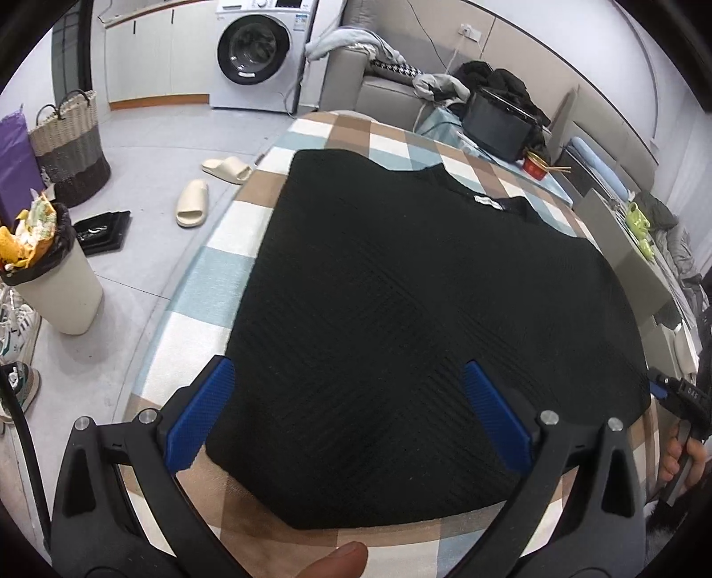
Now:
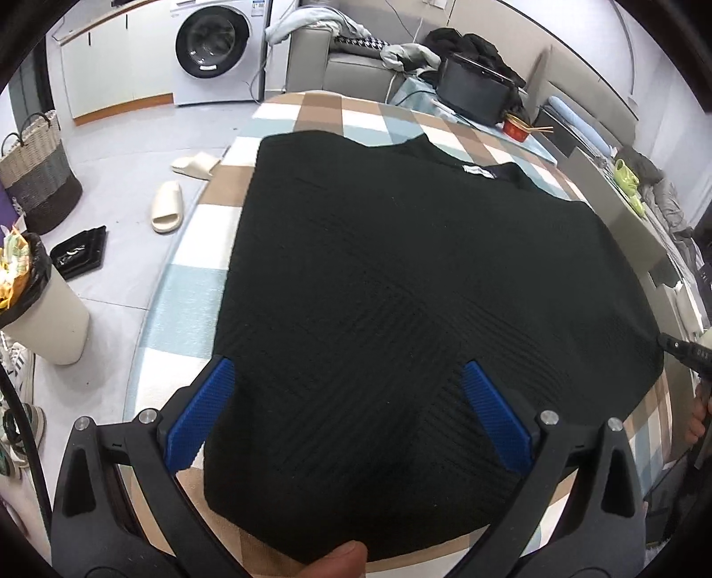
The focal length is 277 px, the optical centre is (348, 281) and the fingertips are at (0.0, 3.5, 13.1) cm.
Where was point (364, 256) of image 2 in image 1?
[373, 257]
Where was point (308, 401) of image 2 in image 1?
[313, 369]
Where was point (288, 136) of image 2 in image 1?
[319, 152]
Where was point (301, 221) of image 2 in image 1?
[323, 223]
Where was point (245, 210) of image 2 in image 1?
[275, 212]
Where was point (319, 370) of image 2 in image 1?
[325, 345]
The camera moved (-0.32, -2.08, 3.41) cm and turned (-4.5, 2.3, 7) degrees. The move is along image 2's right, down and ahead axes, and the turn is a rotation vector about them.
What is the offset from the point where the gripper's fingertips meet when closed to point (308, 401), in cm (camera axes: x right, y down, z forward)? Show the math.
Same point in image 1: (313, 369)
Lens distortion: too large to triangulate
Estimated depth ≈ 14.0 cm
Right of the camera ≈ -2.2 cm
Down from the camera ≈ 6.6 cm
From the fingertips = (right, down, depth) − fingertips = (-2.2, 6.6, 14.0) − (0.0, 3.5, 13.1) = (-2.2, 3.1, 0.9) cm
Between the fingers? no
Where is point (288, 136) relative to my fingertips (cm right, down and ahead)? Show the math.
Same point in image 1: (319, 152)
Lens distortion: too large to triangulate
Estimated depth ≈ 27.1 cm
Right of the camera ≈ -6.6 cm
Down from the camera ≈ -16.0 cm
From the fingertips = (right, down, depth) − fingertips = (-6.6, -16.0, 27.1) − (0.0, 3.5, 13.1) = (-6.6, -19.5, 14.0) cm
Between the fingers? no
